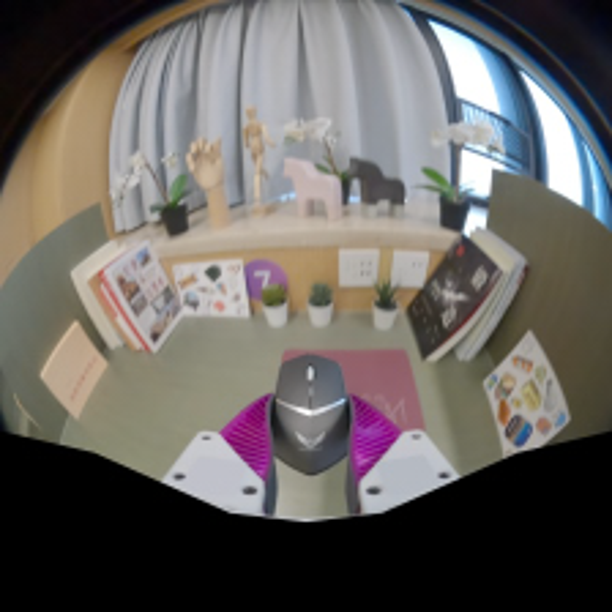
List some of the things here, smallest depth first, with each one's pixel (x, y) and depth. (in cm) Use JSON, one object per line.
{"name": "book", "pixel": [493, 247], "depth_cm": 34.8}
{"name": "book", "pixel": [465, 282], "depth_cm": 38.9}
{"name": "red mouse pad", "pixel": [383, 378], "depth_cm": 42.0}
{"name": "white potted orchid", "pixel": [454, 206], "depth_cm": 43.6}
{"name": "wooden hand model", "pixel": [203, 159], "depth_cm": 45.6}
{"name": "book", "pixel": [135, 282], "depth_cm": 46.9}
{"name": "white potted orchid", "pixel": [318, 129], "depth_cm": 49.3}
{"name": "black horse figurine", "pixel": [375, 187], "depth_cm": 49.4}
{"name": "pink horse figurine", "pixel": [310, 184], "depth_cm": 50.7}
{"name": "wooden mannequin figure", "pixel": [255, 135], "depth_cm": 51.5}
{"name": "small potted succulent", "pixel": [383, 310], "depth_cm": 52.7}
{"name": "small potted succulent", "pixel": [321, 299], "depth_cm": 53.1}
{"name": "white potted orchid", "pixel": [173, 211], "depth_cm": 53.8}
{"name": "small potted succulent", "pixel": [274, 296], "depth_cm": 54.1}
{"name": "purple round sign", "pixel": [260, 274], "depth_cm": 55.9}
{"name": "sticker sheet", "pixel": [217, 288], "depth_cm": 58.2}

